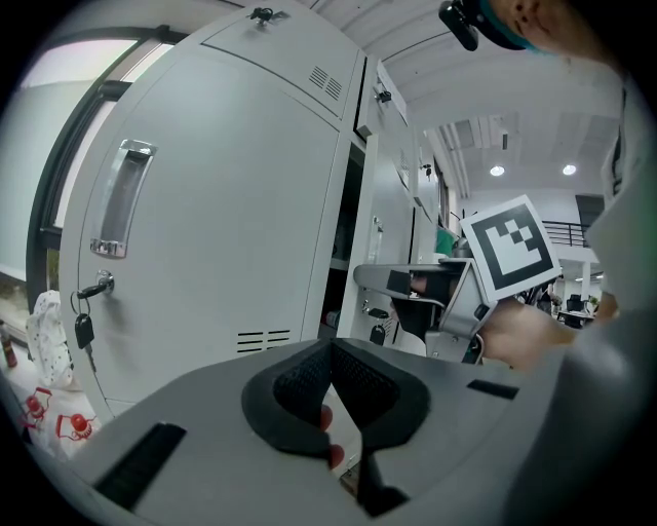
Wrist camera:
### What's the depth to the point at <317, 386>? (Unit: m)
About 0.082 metres

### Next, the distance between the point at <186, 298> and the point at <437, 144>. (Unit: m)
About 5.531 metres

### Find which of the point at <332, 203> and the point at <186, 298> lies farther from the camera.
The point at <332, 203>

